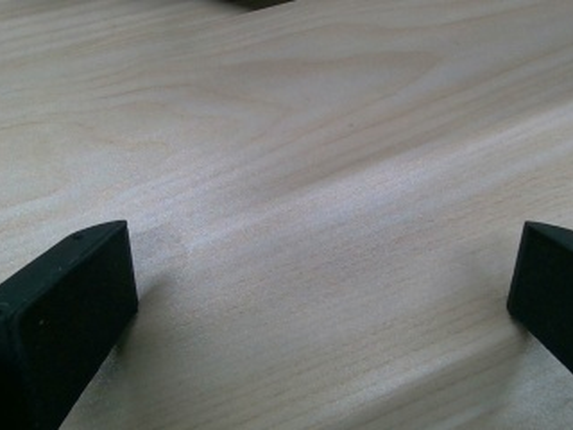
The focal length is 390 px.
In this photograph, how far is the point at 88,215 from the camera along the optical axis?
15.5 cm

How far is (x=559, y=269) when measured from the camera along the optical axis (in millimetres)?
91

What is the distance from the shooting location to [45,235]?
0.151 metres

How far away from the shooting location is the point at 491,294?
14.1 centimetres

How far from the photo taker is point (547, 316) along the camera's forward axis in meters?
0.096

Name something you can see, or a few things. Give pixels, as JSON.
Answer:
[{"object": "bare wooden table", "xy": [283, 135]}]

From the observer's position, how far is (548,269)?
9.4cm

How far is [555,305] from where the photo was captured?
0.306ft

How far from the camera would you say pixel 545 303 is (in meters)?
0.096
